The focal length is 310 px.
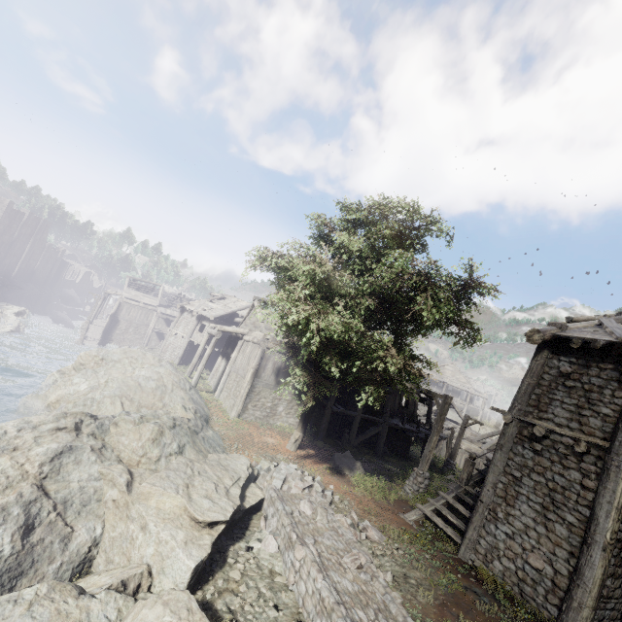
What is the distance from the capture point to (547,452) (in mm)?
9117

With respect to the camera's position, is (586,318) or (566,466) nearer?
(566,466)

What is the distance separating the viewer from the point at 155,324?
45.8 meters

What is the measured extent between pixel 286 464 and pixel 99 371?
12.3 m

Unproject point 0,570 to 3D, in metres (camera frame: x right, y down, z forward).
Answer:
(-5.46, 4.57, 5.46)

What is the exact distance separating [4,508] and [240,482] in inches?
222

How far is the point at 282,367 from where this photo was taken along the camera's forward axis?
69.6 ft

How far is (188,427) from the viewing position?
1224 cm

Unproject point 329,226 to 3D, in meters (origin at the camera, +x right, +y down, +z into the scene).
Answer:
(0.88, -3.89, 14.38)

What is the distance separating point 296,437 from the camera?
16266 mm

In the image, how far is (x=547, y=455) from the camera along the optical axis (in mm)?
9086

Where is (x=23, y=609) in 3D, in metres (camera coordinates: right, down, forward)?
(-4.27, 4.44, 4.62)

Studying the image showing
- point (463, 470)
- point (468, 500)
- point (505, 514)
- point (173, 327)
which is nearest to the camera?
point (505, 514)

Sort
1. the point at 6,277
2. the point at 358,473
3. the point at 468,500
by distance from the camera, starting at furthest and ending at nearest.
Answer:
the point at 6,277 > the point at 358,473 > the point at 468,500

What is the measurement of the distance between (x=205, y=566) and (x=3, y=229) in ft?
223

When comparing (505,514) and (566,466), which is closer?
(566,466)

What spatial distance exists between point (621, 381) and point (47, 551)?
14.2 meters

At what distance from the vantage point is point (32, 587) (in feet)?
16.5

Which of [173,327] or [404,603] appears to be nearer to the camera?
[404,603]

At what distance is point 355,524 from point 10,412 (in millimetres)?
16804

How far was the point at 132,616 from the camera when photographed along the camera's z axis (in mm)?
4969

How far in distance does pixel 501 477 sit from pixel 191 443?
1036 centimetres

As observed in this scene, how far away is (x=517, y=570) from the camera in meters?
8.50
